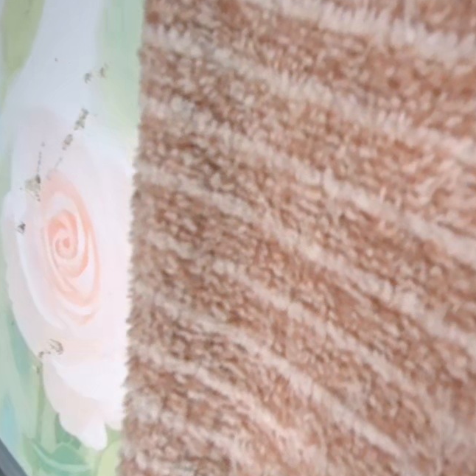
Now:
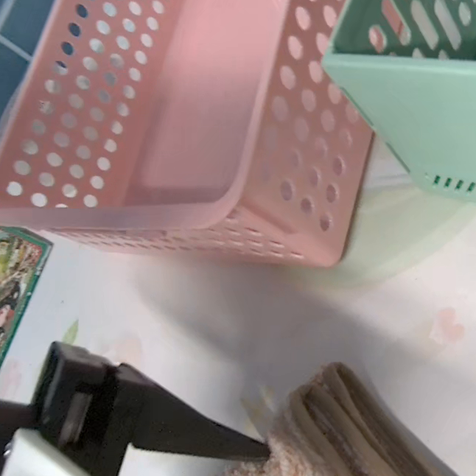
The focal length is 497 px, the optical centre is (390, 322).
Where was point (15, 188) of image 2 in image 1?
out of view
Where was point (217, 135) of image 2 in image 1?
out of view
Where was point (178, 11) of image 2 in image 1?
out of view
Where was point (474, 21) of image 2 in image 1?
out of view
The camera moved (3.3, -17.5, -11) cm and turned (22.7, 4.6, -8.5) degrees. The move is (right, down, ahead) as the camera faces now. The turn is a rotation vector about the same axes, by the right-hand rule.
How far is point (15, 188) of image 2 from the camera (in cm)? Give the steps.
In image 1: out of view, so can't triangulate
Estimated depth ≈ 34.0 cm
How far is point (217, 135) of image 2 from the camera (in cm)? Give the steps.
In image 1: out of view, so can't triangulate
Estimated depth ≈ 36.5 cm
